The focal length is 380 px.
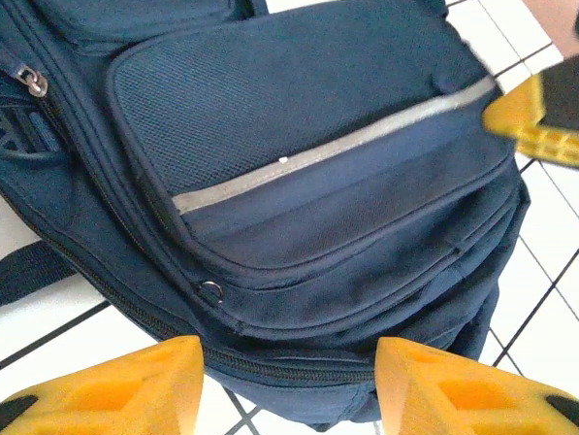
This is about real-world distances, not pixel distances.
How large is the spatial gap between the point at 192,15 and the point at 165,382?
0.221 metres

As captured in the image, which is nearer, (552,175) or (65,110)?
(65,110)

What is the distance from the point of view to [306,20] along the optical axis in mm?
247

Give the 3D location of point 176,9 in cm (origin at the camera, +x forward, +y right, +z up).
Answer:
(22.1, -6.6, 12.2)

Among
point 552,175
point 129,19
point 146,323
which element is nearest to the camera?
point 146,323

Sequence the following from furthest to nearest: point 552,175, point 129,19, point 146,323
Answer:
1. point 552,175
2. point 129,19
3. point 146,323

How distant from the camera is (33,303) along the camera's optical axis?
0.651 feet

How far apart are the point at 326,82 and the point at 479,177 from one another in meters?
0.107

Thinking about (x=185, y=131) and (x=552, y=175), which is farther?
(x=552, y=175)

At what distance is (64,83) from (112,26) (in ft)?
0.140

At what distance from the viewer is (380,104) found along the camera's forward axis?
0.759ft

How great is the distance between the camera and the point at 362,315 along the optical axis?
0.183 meters

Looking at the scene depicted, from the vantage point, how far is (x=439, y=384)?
0.229 feet

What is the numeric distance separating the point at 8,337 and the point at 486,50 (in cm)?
52.2

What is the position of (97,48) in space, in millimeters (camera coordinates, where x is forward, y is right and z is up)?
(198, -101, 89)

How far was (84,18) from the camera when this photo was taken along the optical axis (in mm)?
194

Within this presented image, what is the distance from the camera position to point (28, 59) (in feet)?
0.601

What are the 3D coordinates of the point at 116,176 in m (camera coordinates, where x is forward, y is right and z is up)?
(0.177, -0.081, 0.019)

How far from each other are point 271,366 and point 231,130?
112 millimetres

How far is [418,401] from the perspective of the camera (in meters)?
0.068

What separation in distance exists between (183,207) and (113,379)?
0.335 feet

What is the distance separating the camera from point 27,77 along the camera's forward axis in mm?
182
